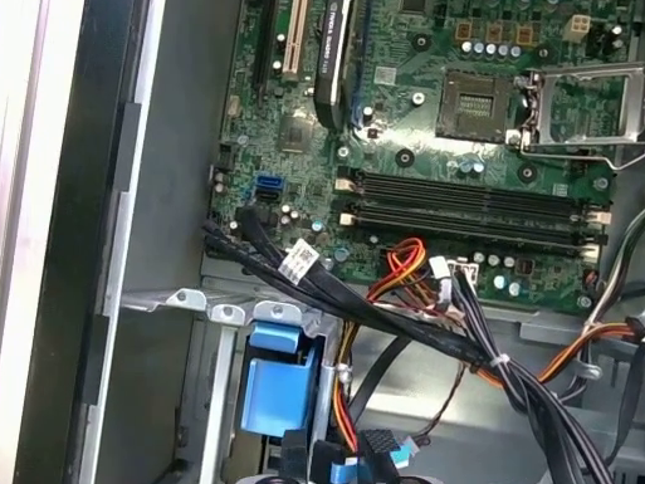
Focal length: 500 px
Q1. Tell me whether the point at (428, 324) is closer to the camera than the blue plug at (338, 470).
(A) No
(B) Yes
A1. (A) No

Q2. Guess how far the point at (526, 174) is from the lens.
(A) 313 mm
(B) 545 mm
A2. (A) 313 mm

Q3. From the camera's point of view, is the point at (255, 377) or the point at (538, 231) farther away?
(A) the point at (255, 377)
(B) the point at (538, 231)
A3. (B) the point at (538, 231)

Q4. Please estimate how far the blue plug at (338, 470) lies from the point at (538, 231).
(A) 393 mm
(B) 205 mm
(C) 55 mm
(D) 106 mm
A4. (B) 205 mm

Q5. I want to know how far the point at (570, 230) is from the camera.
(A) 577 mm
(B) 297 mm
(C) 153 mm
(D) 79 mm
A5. (B) 297 mm

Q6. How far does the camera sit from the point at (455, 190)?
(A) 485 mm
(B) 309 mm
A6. (B) 309 mm

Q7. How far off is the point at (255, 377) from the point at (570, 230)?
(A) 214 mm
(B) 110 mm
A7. (A) 214 mm

